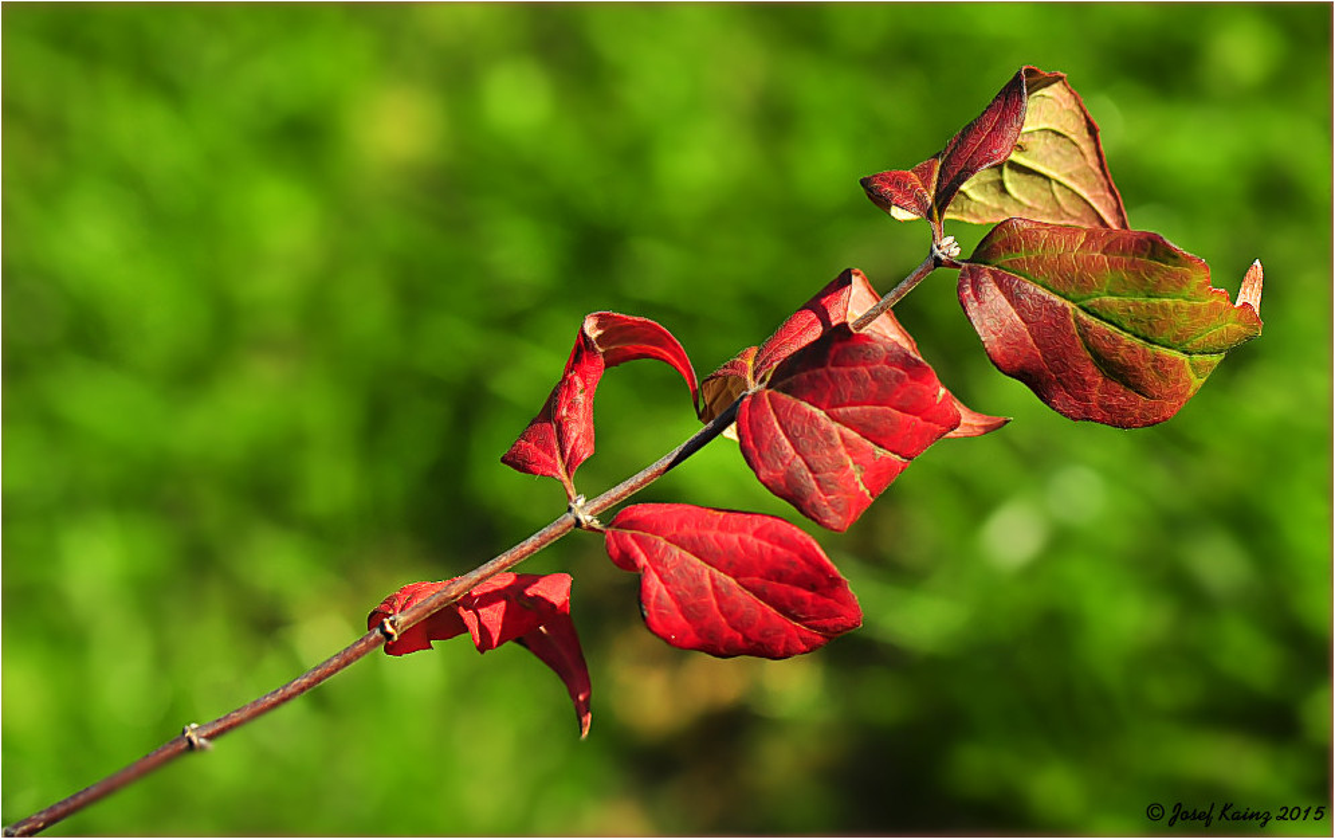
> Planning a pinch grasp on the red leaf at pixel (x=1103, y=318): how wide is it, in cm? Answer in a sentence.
Measured across, the red leaf at pixel (x=1103, y=318) comes to 2.9cm.
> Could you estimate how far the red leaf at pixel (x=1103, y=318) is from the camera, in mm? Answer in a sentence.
Along the camera's viewing axis, the red leaf at pixel (x=1103, y=318) is 238mm out.
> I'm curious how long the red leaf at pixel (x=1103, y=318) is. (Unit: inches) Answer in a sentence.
At full length, the red leaf at pixel (x=1103, y=318) measures close to 1.8in.
